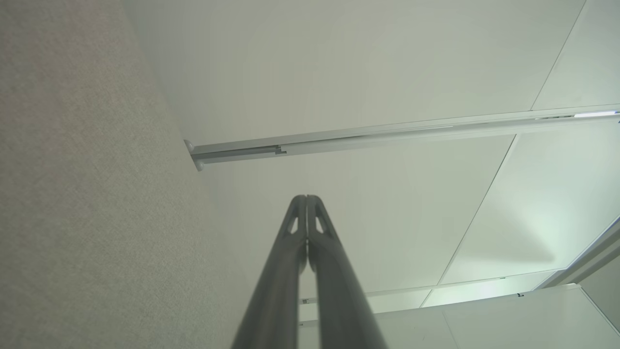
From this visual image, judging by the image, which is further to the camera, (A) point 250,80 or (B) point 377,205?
(B) point 377,205

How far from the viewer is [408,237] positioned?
3.111 feet

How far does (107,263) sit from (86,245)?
0.026 metres

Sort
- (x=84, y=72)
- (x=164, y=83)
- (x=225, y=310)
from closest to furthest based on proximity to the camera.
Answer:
(x=84, y=72)
(x=225, y=310)
(x=164, y=83)

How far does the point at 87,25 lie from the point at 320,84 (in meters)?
0.461

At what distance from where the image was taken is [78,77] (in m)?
0.185

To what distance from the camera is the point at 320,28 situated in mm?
515

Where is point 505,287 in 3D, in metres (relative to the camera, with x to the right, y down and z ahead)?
(1.058, 0.638, 1.235)

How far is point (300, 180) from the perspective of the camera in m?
0.757

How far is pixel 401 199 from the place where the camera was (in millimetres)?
822

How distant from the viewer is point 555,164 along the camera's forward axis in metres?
0.754

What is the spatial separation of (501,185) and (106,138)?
40.79 inches

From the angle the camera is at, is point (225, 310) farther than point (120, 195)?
Yes

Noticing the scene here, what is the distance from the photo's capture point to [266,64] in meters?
0.558

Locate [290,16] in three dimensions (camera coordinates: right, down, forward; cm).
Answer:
(-3.8, -32.2, 49.6)

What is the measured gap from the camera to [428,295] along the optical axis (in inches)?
47.93

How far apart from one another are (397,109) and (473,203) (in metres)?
0.510

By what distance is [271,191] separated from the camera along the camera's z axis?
2.577 feet

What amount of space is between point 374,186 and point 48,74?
75.0 cm

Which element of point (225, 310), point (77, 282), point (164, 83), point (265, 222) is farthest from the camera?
point (265, 222)

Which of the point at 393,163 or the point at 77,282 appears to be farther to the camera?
the point at 393,163

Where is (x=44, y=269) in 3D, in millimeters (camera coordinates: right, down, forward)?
(-167, 63, 141)

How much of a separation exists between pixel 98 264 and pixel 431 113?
0.716 meters
